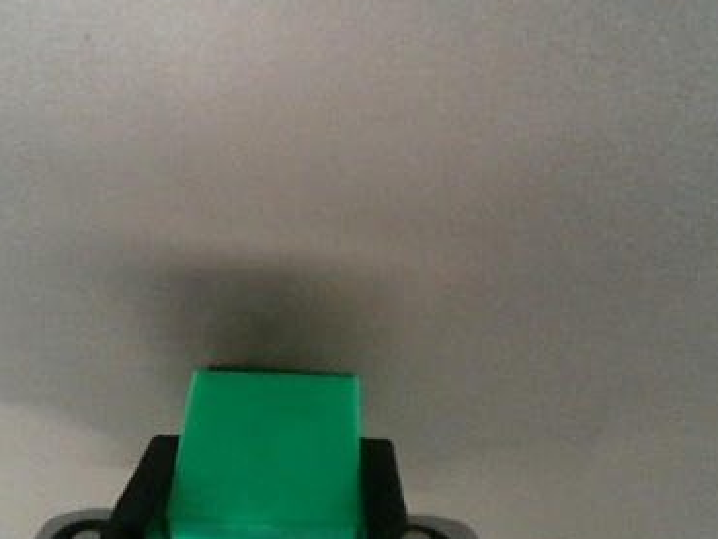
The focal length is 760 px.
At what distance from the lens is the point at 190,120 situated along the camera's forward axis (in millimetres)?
121

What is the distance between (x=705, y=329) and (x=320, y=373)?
0.075 m

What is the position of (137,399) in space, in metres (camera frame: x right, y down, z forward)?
(-0.049, 0.029, 0.167)

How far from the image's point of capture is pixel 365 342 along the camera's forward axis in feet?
0.503

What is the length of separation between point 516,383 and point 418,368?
0.067 feet

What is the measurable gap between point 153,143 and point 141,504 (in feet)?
0.206

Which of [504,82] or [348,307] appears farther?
[348,307]

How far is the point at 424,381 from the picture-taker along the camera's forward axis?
159 millimetres

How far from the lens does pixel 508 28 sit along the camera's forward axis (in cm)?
10.9

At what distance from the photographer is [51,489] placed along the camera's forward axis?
0.190 meters

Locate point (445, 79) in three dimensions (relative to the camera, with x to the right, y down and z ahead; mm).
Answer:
(13, -29, 115)

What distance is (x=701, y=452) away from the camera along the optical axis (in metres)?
0.169

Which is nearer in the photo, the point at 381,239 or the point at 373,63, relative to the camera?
the point at 373,63

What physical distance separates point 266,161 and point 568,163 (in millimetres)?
50

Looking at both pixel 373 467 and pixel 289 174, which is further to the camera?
pixel 373 467

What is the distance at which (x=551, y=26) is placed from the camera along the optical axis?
0.109 meters

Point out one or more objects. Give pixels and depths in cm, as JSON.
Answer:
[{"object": "green cube", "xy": [266, 493], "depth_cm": 13.6}]

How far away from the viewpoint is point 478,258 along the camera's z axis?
138 mm
